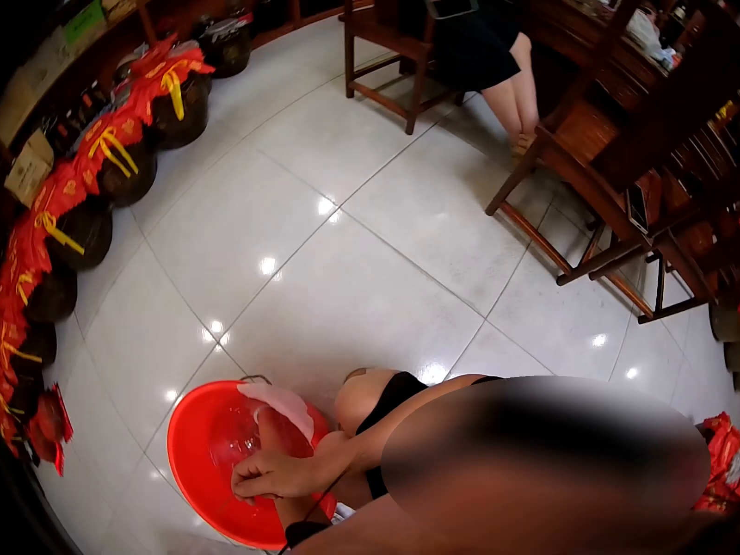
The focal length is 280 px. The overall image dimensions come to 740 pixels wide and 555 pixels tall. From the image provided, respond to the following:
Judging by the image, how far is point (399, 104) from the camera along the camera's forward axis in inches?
41.57

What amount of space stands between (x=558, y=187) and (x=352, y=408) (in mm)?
1134

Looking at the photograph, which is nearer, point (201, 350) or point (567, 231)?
point (201, 350)

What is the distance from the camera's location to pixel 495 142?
1016 millimetres

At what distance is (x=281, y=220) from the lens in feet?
2.850

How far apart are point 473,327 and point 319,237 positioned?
54.8 centimetres

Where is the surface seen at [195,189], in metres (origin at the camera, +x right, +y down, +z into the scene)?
(-0.665, -0.326, 0.884)

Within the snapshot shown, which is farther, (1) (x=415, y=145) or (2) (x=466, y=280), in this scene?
(1) (x=415, y=145)

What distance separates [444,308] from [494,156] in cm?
67.7

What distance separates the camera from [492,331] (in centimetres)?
78.8

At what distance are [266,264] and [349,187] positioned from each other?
1.238 feet

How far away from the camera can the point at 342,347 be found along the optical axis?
2.637 feet

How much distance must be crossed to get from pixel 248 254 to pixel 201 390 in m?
0.459

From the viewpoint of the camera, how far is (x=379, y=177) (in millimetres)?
961

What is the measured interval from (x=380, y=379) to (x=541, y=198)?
96.2 centimetres

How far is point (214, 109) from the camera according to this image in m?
1.026

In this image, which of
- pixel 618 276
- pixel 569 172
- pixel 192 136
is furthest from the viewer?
pixel 192 136

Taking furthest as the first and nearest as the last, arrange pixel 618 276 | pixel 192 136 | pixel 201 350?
pixel 192 136
pixel 618 276
pixel 201 350

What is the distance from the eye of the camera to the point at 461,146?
101.3 centimetres

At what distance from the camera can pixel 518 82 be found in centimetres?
67.8

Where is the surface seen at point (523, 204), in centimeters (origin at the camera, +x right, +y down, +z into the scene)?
(57.0, -27.5, 92.7)

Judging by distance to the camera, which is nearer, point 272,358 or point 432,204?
point 272,358

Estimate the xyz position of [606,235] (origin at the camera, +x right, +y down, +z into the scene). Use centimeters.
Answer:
(90.6, -16.4, 80.5)
